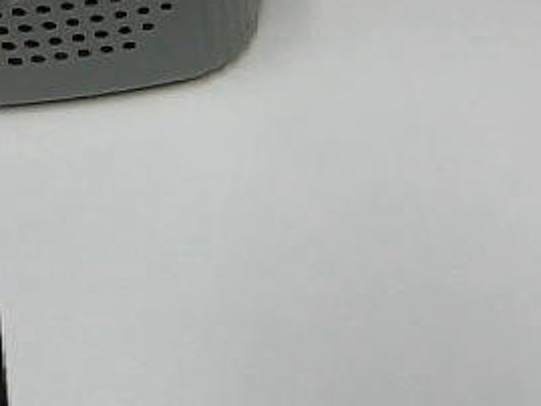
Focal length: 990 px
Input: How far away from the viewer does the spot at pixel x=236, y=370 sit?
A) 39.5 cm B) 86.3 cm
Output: A
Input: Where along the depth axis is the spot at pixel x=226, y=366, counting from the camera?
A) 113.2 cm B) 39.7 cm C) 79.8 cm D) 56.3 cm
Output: B
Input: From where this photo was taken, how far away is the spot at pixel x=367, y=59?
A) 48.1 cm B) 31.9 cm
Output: A
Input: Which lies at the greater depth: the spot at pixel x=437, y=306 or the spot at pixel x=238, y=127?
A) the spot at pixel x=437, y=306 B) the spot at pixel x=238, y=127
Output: B
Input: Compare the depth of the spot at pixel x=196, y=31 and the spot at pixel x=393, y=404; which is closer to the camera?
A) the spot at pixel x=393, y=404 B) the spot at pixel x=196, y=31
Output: A
